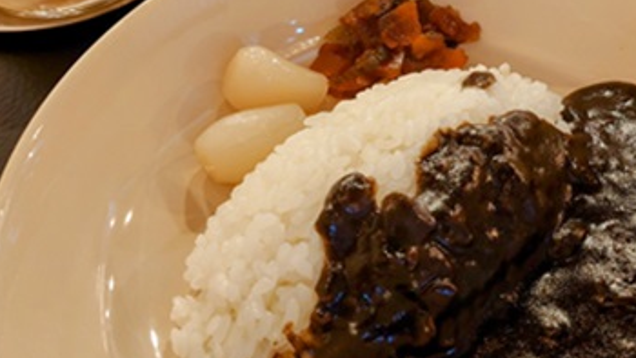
- farther from camera (the spot at pixel (502, 213) vs the white saucer @ (17, 24)): white saucer @ (17, 24)
- the spot at pixel (460, 346) depth value (centimeters): 40
- the spot at pixel (139, 99) distance to camera (centimeters): 45
- camera depth of the spot at pixel (262, 228) (centimeters): 42
- depth reading for the white rice (centimeters): 42
- the white saucer @ (17, 24) / the white rice @ (289, 200) distance (centimeters): 14
